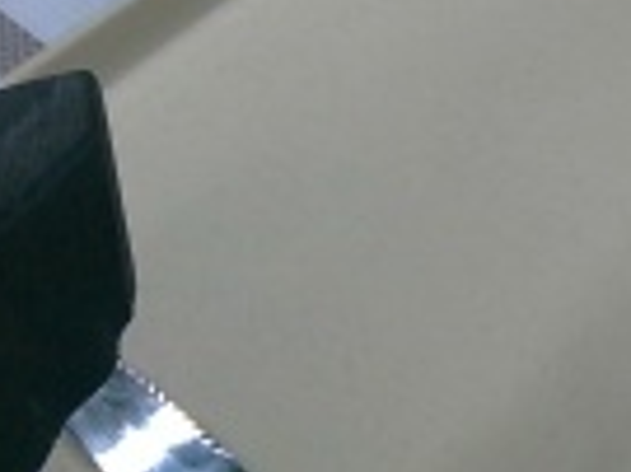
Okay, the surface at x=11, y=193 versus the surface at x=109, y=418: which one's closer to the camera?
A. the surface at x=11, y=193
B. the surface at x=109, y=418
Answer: A.
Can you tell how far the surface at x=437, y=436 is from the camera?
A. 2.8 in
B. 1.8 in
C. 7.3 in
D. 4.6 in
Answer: C.
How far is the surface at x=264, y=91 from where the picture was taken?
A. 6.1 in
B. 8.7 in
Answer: B.
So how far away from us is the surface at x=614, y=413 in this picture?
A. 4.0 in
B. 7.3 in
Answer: B.
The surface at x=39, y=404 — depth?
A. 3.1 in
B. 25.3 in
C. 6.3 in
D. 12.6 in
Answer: A.
